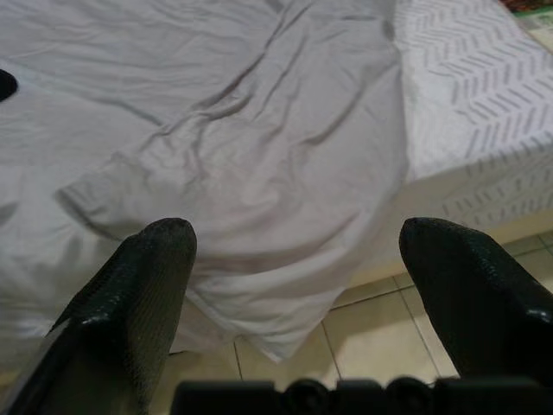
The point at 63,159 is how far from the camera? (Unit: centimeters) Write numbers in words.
thirty-eight centimetres
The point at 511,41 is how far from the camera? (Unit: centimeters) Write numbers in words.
forty-eight centimetres
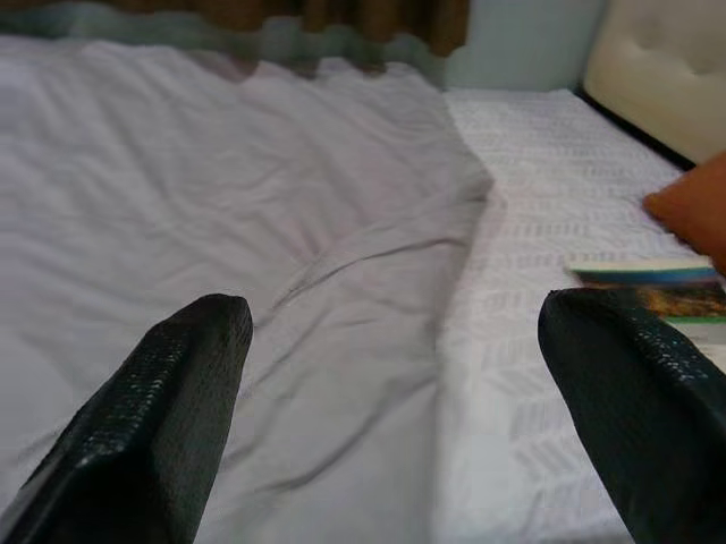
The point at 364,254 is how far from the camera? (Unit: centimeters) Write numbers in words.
forty-seven centimetres
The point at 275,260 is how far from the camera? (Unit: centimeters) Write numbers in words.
fifty-one centimetres
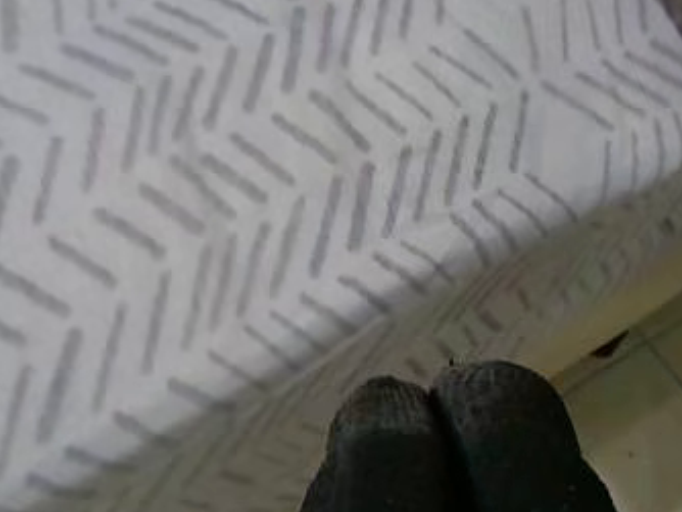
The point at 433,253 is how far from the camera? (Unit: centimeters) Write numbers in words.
thirty-two centimetres
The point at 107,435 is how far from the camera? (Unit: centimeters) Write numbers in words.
twenty-eight centimetres
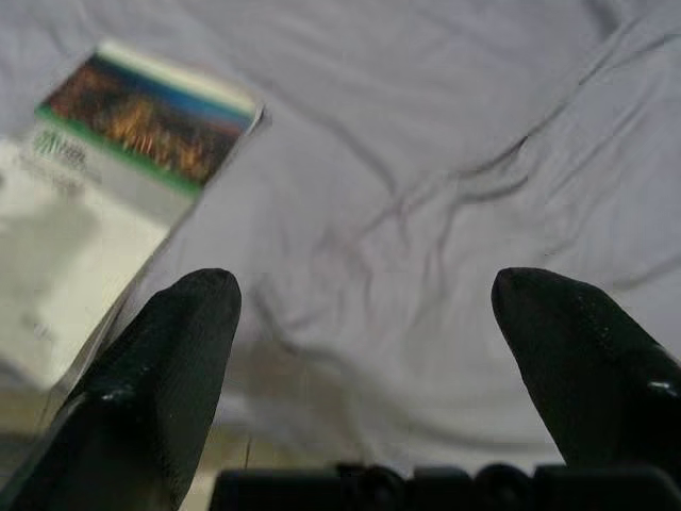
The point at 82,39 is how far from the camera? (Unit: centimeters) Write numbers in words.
forty-four centimetres
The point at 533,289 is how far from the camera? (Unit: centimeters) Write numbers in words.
nine centimetres
